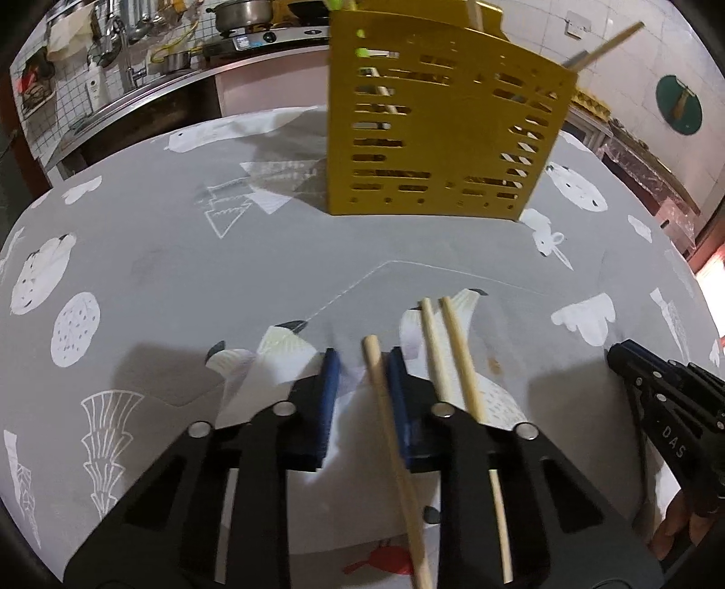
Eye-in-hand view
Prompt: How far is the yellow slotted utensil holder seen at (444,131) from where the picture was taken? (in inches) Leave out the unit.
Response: 5.4

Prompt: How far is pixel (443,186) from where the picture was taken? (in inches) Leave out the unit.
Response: 6.7

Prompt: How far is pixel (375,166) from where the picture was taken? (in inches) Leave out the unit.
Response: 6.1

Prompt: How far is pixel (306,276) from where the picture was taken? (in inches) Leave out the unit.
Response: 6.0

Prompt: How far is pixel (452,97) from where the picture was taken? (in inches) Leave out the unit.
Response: 4.7

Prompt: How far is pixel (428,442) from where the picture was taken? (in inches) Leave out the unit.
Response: 2.8

